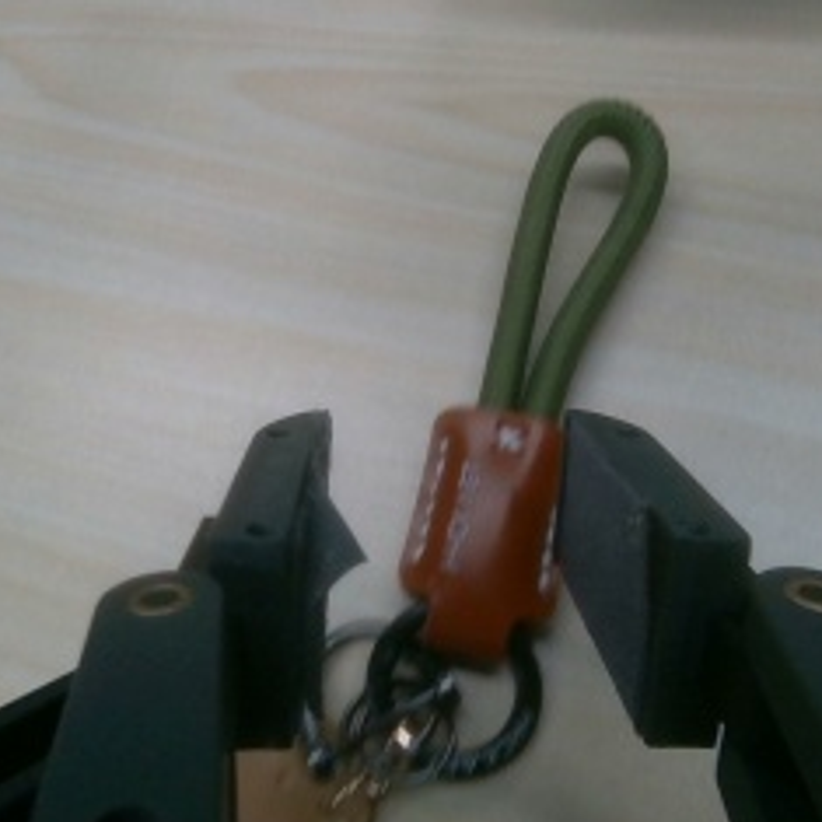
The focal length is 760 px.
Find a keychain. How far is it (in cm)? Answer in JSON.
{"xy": [477, 568], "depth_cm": 12.2}
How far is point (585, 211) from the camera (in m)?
0.16
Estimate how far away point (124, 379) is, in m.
0.16
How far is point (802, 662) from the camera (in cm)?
5.8
